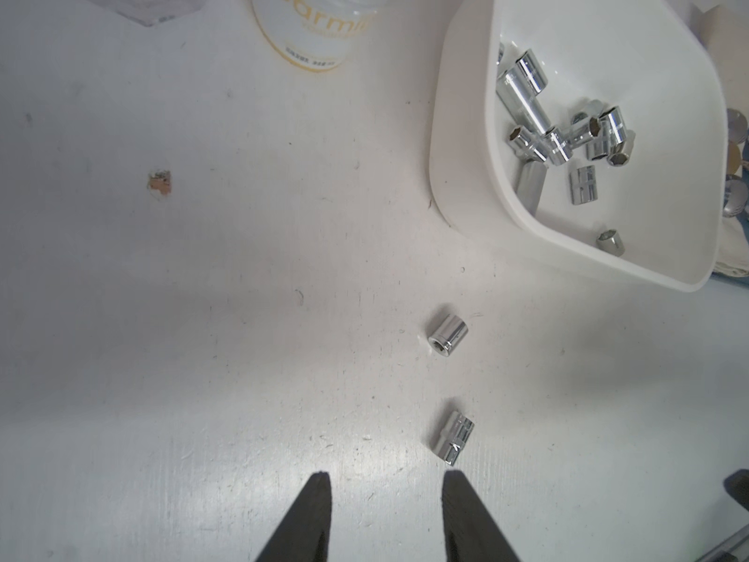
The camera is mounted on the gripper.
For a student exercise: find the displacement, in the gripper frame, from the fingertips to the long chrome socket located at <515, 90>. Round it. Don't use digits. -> Right by four inches, up by four inches, forward by eight inches
